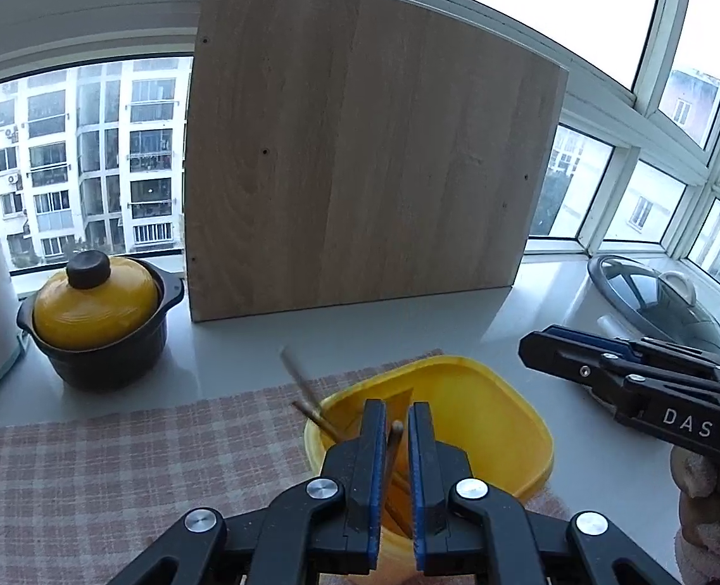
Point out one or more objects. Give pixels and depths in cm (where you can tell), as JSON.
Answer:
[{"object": "chopstick", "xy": [390, 453]}, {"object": "container", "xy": [488, 409], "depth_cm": 26.6}]

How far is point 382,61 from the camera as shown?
404mm

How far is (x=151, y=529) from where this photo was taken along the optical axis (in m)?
0.241

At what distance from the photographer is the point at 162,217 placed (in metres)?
0.513

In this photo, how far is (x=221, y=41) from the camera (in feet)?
1.077

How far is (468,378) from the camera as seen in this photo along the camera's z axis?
273 millimetres

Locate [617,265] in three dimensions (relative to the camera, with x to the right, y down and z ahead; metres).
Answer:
(0.391, -0.047, 0.502)

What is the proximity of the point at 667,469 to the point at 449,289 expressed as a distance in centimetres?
44.7

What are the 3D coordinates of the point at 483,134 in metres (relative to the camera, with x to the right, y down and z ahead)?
(0.174, -0.231, 0.513)

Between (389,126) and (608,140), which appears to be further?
(608,140)

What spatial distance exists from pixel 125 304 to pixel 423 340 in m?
0.369

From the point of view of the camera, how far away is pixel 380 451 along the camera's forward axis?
90mm

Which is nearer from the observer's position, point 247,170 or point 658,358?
point 658,358

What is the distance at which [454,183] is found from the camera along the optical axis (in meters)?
0.534

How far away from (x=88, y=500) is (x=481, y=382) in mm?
348

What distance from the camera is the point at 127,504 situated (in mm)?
253

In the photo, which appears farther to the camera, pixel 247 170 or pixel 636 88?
pixel 636 88

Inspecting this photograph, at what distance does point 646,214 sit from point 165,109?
1.459 metres
